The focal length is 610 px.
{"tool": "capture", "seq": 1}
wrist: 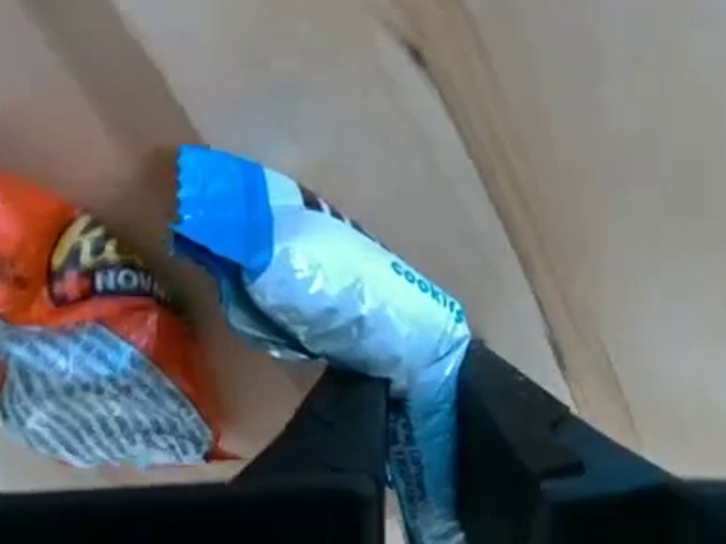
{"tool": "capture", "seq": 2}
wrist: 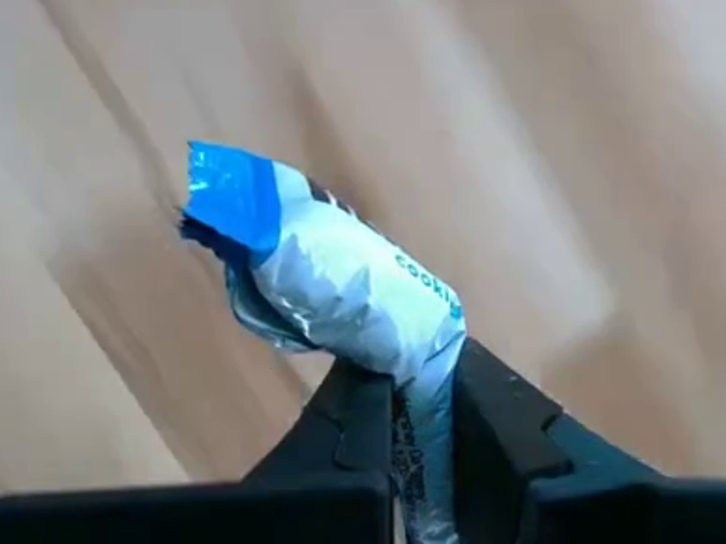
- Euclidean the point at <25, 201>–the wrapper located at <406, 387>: 0.135 meters
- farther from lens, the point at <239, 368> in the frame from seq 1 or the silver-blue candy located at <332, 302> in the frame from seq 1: The point at <239, 368> in the frame from seq 1
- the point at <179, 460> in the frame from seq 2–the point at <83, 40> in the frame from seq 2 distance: 0.121 meters
